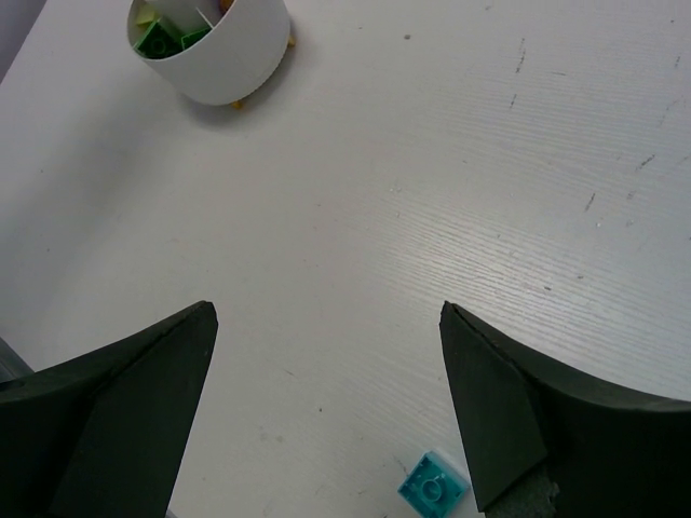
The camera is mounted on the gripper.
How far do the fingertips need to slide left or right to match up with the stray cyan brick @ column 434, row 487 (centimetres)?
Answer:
right by 6.3 cm
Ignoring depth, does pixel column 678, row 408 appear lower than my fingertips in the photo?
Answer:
yes
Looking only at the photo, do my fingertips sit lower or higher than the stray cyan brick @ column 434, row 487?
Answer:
higher
